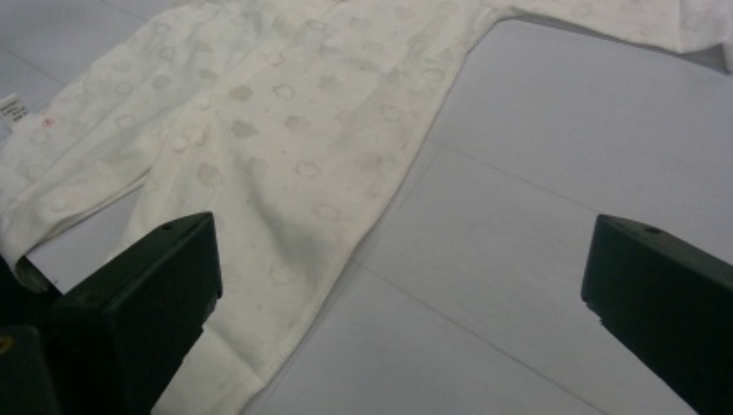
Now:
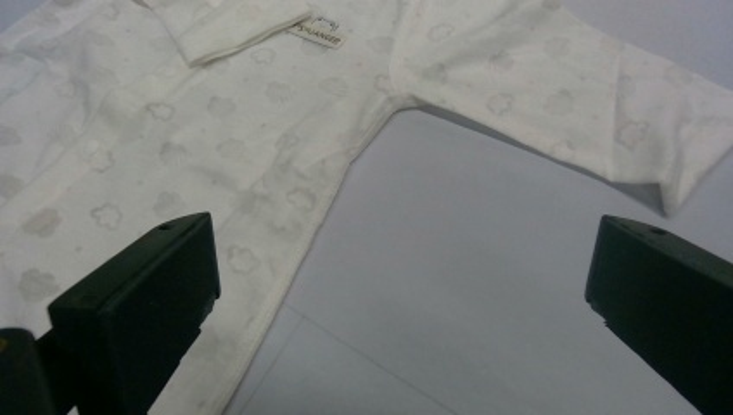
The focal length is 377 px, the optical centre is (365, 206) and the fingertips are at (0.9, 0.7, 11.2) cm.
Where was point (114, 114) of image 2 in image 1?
[284, 27]
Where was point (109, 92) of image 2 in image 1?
[280, 13]
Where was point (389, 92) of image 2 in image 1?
[493, 6]
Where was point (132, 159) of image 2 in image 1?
[298, 57]
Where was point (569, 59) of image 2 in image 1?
out of view
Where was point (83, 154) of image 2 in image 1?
[261, 55]
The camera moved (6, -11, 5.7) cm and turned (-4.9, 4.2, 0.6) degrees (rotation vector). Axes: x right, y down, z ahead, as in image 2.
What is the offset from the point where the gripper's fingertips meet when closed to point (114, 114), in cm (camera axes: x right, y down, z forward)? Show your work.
Match in image 1: (284, 27)
Lens distortion: small
With the camera's turn undone = (284, 27) rotated by (4.9, -4.2, -0.6) degrees = (248, -17)
Parallax in x = 248 − 114 = 134 px
Pixels from centre = 248 − 365 = -117 px
Depth = (focal length × move right − pixels from centre × move ahead) / parallax = (377 × 6 − (-117) × 5.7) / 134 = (2262 − (-666.9)) / 134 = 2928.9 / 134 = 21.9 cm
Right of the camera = (x − centre x) × depth / focal length = (114 − 365) × 21.9 / 377 = -14.6 cm
Down from the camera = (y − centre y) × depth / focal length = (114 − 206) × 21.9 / 377 = -5.3 cm
From the fingertips = (right, down, depth) − fingertips = (-14.6, -5.3, 21.9) − (0.9, 0.7, 11.2) = (-15.5, -6.0, 10.7) cm
Is that point where the fingertips would close? no
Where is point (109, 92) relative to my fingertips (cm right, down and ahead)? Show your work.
Match in image 1: (280, 13)
Lens distortion: small
With the camera's turn undone = (280, 13) rotated by (4.9, -4.2, -0.6) degrees = (243, -33)
Parallax in x = 243 − 109 = 134 px
Pixels from centre = 243 − 365 = -122 px
Depth = (focal length × move right − pixels from centre × move ahead) / parallax = (377 × 6 − (-122) × 5.7) / 134 = (2262 − (-695.4)) / 134 = 2957.4 / 134 = 22.1 cm
Right of the camera ≈ -15.2 cm
Down from the camera ≈ -6.8 cm
From the fingertips = (right, down, depth) − fingertips = (-15.2, -6.8, 22.1) − (0.9, 0.7, 11.2) = (-16.1, -7.5, 10.9) cm
Is that point where the fingertips would close? no
